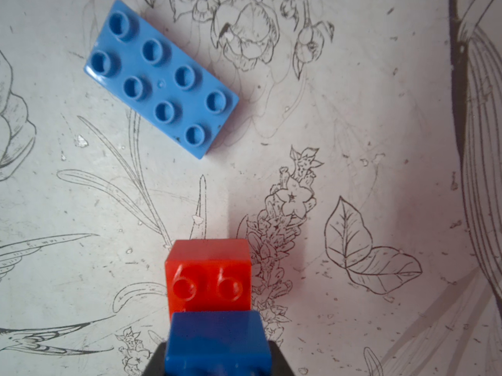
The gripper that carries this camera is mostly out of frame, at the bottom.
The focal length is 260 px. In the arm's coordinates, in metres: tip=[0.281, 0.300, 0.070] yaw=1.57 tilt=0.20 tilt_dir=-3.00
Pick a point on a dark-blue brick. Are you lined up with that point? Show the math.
Dark-blue brick: at (217, 351)
Spot straight below the gripper: (218, 358)
Error right in the picture ≈ 0.001 m
Error up in the picture ≈ 0.015 m
Picture right, in the arm's axes = (cos(yaw), sin(yaw)) = (cos(1.57), sin(1.57)) = (0.001, 1.000)
Picture up, in the arm's axes = (-sin(yaw), cos(yaw)) = (-1.000, 0.001)
Move = error right × picture right + error up × picture up = 0.001 × (0.001, 1.000) + 0.015 × (-1.000, 0.001) = (-0.015, 0.001) m
Goal = tip + move = (0.281, 0.300) + (-0.015, 0.001) = (0.266, 0.301) m
Length of the move = √((-0.015)² + 0.001²) = 0.015 m
Lined up (within 0.02 m)? 0.015 < 0.02, so yes
